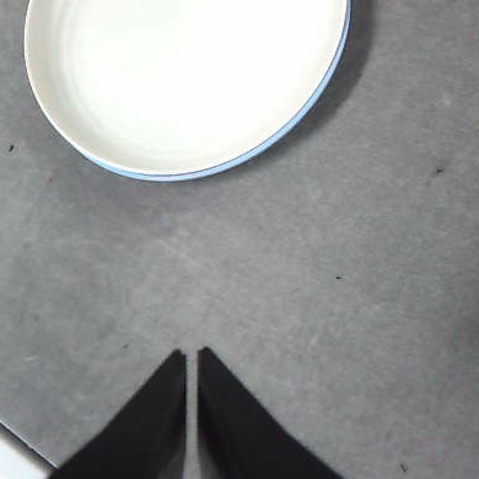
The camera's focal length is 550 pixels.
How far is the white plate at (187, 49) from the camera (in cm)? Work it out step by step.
Real span ≈ 19.8 cm
Edge pixels: (25, 61), (338, 61)
Apparent span = 338 - 25 = 313 px
Distance = focal length × real span / apparent span = 550 × 19.8 / 313 = 34.8 cm
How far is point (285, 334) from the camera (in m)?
0.30
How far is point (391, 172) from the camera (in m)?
0.31
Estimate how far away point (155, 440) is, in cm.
8.3
